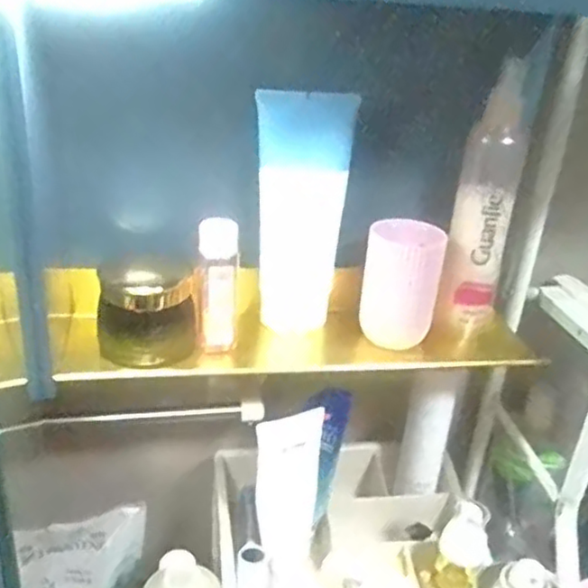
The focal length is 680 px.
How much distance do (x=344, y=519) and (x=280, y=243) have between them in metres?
0.262

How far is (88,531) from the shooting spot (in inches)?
24.99

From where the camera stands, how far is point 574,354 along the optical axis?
67.7 centimetres

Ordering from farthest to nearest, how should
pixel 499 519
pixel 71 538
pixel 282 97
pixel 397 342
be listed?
pixel 499 519 > pixel 71 538 > pixel 397 342 > pixel 282 97

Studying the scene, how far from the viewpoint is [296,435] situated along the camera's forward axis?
547 millimetres

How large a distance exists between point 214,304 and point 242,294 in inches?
3.32

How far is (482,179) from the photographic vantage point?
52.8 cm

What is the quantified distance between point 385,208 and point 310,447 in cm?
20.8

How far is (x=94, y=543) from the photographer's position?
0.639 metres

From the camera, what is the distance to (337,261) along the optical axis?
1.889 feet

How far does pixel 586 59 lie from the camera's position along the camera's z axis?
530 millimetres

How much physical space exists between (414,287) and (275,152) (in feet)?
0.482

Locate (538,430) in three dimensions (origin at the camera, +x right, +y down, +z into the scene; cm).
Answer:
(25.4, 14.2, 70.1)

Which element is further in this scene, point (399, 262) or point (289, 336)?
point (289, 336)

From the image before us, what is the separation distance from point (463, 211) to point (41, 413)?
379 millimetres

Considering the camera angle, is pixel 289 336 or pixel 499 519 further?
pixel 499 519

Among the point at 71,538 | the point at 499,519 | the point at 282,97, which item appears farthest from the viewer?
the point at 499,519

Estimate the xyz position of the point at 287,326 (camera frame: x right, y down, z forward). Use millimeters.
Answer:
(-6, 28, 571)

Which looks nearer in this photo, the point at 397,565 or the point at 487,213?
the point at 487,213

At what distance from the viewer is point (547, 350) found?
701 mm

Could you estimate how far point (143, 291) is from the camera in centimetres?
48.8

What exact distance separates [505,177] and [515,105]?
0.055 m

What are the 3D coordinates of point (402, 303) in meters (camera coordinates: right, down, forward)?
(0.085, 0.007, 0.527)
